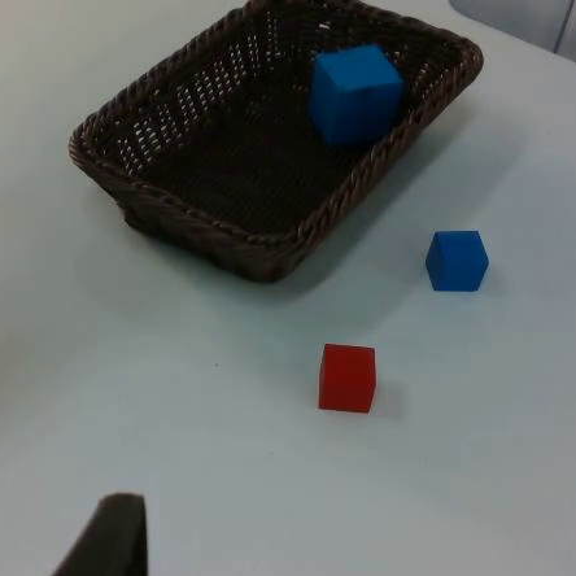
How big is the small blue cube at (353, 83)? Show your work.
Actual size ≈ 7.0 cm
Endpoints: (348, 49), (364, 143)
Apparent size = √((364 - 348)² + (143 - 49)²) = 95 px
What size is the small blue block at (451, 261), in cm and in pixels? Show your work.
Actual size ≈ 4.1 cm
Endpoints: (426, 261), (488, 261)
Apparent size = 488 - 426 = 62 px
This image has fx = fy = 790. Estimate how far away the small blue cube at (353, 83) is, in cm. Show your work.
Distance = focal length · actual size / apparent size = 790 · 7.0 / 95 = 58.2 cm
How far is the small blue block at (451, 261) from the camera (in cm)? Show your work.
Distance = focal length · actual size / apparent size = 790 · 4.1 / 62 = 52.2 cm
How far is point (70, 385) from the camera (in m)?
0.487
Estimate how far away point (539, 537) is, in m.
0.414
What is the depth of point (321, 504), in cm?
43.0
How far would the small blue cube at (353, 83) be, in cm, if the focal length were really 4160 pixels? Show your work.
Distance = focal length · actual size / apparent size = 4160 · 7.0 / 95 = 306.5 cm
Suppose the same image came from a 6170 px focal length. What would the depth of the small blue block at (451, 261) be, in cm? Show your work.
Distance = focal length · actual size / apparent size = 6170 · 4.1 / 62 = 408.0 cm
